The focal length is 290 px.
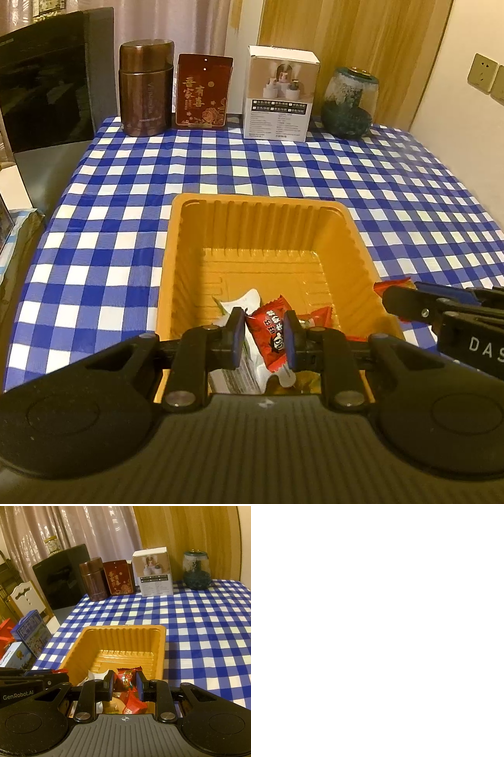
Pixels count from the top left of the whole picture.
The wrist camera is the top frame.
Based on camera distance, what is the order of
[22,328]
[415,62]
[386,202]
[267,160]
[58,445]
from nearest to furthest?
[58,445]
[22,328]
[386,202]
[267,160]
[415,62]

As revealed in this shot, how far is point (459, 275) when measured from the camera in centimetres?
37.5

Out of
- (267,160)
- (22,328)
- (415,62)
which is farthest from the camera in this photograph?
(415,62)

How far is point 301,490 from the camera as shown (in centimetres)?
3.6

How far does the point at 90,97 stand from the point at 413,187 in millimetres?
817

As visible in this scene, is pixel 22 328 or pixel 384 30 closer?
pixel 22 328

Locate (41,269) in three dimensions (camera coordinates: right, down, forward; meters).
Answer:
(-0.269, 0.024, 0.297)

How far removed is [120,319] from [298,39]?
65.2cm

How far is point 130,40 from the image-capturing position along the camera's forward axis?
3.436ft

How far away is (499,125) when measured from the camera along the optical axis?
0.429m

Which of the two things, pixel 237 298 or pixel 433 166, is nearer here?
pixel 237 298

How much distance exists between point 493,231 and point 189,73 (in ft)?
2.347

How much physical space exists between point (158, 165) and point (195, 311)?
0.962 ft

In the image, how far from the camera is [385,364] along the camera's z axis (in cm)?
7.4

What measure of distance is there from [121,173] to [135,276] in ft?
0.736

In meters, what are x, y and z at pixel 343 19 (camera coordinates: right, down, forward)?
(0.207, -0.541, 0.488)

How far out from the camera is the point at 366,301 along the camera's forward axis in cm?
28.1

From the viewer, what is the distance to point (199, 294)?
1.026ft

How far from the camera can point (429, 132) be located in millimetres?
672

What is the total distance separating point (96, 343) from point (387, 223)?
44.5 centimetres

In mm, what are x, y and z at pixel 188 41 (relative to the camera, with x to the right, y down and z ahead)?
(-324, -1020, 1111)

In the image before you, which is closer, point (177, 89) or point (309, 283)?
point (309, 283)

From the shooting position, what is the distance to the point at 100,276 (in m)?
0.308
